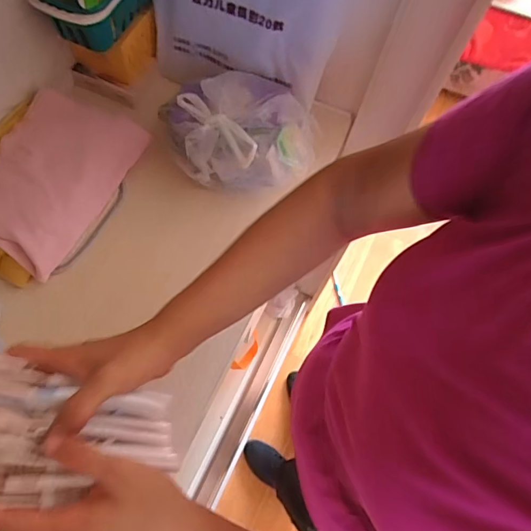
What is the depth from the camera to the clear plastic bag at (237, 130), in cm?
66.8
